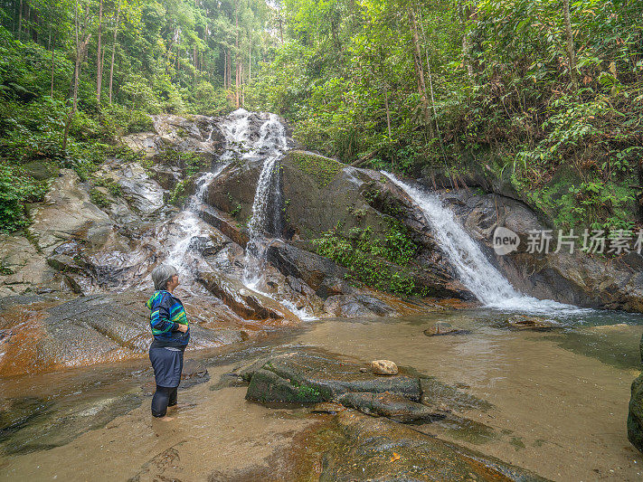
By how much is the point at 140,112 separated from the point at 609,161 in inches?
875

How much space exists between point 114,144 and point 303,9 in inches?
578

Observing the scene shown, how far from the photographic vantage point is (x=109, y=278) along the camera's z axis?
8.36 m

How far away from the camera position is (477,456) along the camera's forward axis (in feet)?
6.49

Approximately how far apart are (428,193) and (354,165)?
12.0ft

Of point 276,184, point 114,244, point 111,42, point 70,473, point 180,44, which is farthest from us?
point 180,44

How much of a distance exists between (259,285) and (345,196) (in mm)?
4115

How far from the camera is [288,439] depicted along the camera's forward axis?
2328mm

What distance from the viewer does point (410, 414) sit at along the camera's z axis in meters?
2.63

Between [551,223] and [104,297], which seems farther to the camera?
[551,223]

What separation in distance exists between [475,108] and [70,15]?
67.9 ft

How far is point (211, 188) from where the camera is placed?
12864 millimetres

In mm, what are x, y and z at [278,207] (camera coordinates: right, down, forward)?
(-1578, -1265, 11215)

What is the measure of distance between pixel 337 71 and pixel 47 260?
16322 millimetres

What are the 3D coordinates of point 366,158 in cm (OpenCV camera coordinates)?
(209, -375, 1338)

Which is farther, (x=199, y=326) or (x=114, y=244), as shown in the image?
(x=114, y=244)

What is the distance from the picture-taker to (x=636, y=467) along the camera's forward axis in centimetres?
184

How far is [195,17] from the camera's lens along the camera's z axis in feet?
111

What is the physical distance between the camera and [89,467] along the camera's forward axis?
2125 millimetres

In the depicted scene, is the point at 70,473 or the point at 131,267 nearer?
the point at 70,473

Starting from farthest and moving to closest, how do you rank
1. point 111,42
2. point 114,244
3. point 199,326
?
point 111,42, point 114,244, point 199,326

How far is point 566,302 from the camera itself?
7969 millimetres

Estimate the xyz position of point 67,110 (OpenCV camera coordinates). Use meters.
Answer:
(-11.47, -5.90, 13.81)
